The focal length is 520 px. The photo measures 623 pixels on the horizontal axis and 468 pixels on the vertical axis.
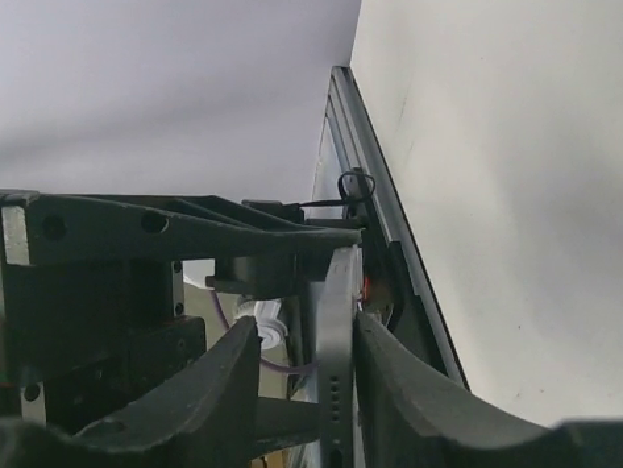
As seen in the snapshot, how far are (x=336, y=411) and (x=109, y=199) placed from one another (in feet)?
0.357

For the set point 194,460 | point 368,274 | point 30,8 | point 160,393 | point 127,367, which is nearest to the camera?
point 194,460

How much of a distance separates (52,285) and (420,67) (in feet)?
1.068

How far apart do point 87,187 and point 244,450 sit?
770mm

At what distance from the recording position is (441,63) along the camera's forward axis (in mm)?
365

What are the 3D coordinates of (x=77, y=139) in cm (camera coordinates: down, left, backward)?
(-13.5, 33.5, -73.9)

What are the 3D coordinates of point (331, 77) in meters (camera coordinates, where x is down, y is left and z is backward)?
(-0.216, -0.027, -0.723)

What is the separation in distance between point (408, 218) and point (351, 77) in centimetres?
33.6

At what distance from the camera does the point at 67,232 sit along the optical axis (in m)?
0.158

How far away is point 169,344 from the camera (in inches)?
8.59

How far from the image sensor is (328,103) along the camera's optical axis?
748mm

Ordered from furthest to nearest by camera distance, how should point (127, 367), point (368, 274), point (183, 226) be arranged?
1. point (368, 274)
2. point (127, 367)
3. point (183, 226)

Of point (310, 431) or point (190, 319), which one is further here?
point (190, 319)

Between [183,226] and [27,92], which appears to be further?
[27,92]

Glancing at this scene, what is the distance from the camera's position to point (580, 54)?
0.222 m

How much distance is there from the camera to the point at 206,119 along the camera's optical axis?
2.443 ft

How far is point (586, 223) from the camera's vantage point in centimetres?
21.3

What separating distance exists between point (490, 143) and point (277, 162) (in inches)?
21.36

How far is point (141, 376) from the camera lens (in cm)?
20.5

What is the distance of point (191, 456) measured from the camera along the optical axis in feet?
0.218

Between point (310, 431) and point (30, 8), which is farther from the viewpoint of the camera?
point (30, 8)

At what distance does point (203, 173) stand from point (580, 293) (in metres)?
0.666

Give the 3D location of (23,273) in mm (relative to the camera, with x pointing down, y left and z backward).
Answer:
(12, 90, -159)
